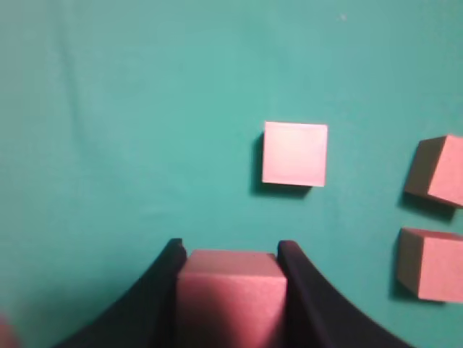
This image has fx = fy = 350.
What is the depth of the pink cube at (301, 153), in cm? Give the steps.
Physical size ≈ 3.0 cm
Edges: (264, 152), (326, 155)
Apparent size = sqrt((326 - 264)^2 + (155 - 152)^2) = 62 px
Distance from the camera = focal length * physical size / apparent size = 350 * 3.0 / 62 = 16.9 cm
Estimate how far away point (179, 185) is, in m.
0.207
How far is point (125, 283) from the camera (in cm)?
21.1
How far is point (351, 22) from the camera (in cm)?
19.7
